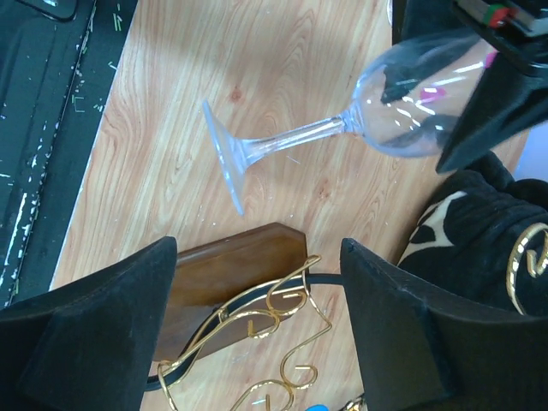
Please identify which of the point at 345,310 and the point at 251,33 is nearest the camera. The point at 251,33.
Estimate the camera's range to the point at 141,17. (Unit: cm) 30.1 centimetres.
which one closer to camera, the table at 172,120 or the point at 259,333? The table at 172,120.
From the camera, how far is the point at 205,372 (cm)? 41.9 centimetres.
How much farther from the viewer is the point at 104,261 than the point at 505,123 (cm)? 17.0 centimetres.
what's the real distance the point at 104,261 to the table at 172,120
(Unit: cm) 15.8 centimetres.
